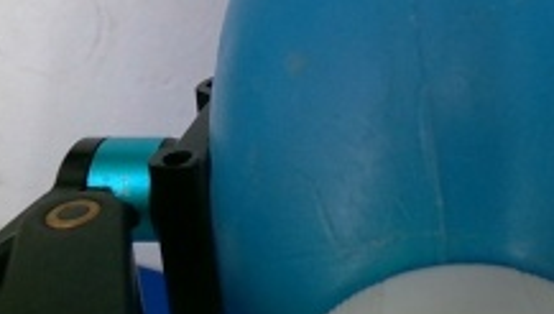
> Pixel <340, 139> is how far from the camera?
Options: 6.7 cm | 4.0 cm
6.7 cm
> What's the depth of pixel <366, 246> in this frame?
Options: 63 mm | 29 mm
63 mm
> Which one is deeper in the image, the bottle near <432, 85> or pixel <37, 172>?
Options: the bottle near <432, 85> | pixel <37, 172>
pixel <37, 172>
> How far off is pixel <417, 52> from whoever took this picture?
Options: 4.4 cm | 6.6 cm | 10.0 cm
6.6 cm
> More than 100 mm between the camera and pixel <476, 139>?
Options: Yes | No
No
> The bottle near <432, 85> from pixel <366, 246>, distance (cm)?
2.1 cm
